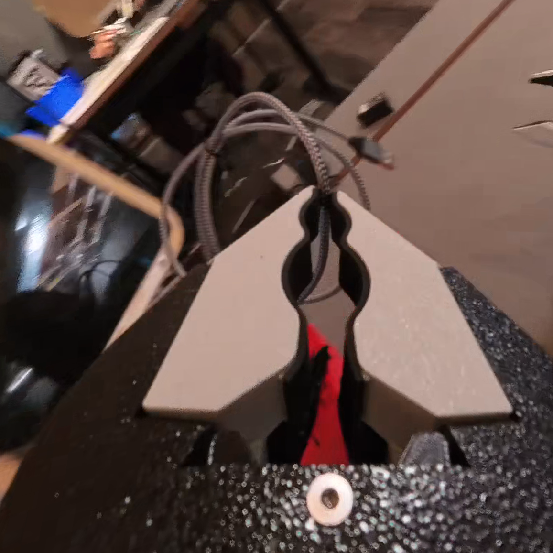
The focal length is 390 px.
Of point (311,387) and point (174,201), the one with the larger depth is point (174,201).
When point (44,207) and point (234,316) are compared by camera distance, the farther is point (44,207).
Along the camera's viewing axis, point (158,332) is 8.3cm out.
The camera is separated from point (291,260) by 9.8cm.
Point (311,387) and point (291,260) are 27.9cm apart.
Along the camera's viewing axis, point (368,50) is 209.1cm out.
